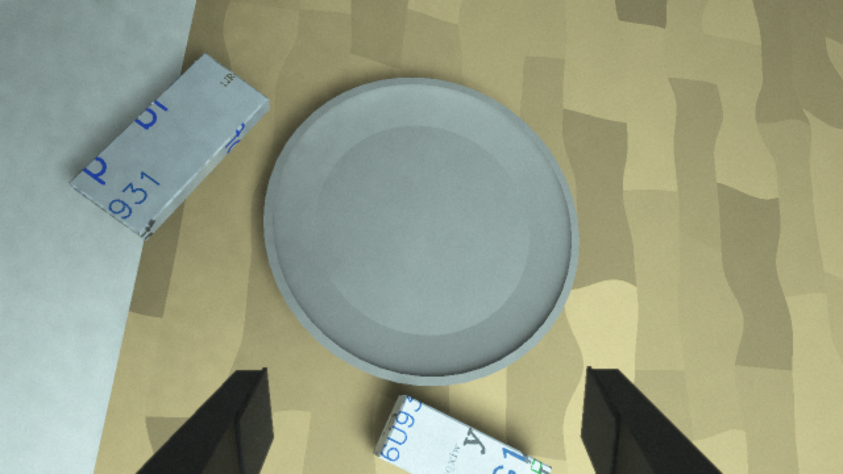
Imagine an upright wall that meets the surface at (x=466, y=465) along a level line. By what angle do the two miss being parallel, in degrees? Around 90°.
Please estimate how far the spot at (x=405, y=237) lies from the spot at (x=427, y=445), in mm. Around 88 millimetres.
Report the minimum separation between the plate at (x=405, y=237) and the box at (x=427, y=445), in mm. Around 5 millimetres.
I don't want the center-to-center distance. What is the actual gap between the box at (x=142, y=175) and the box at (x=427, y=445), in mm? Around 121 millimetres.
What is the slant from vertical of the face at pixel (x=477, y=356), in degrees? Around 66°.
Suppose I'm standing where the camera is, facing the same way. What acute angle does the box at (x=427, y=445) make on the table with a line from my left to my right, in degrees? Around 25°.
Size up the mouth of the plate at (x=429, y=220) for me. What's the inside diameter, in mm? Around 134 millimetres.
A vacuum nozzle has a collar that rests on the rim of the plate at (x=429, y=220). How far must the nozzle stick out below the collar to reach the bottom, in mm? Around 8 millimetres.
